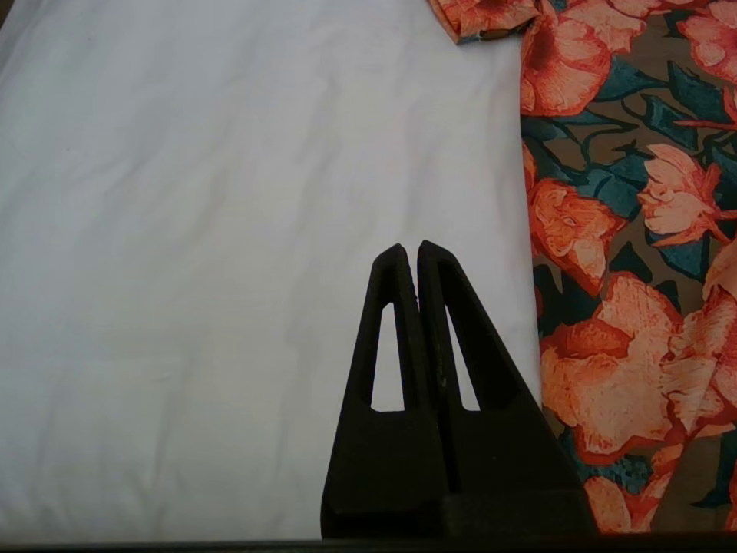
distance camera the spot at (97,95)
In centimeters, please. roughly 37.5 cm
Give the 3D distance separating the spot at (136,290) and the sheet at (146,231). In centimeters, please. roughly 4.1 cm
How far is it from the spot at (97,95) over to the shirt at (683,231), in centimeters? roughly 41.0 cm
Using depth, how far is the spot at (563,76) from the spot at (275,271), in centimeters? roughly 25.0 cm
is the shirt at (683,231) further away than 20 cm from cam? yep
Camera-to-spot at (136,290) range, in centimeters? roughly 30.2 cm
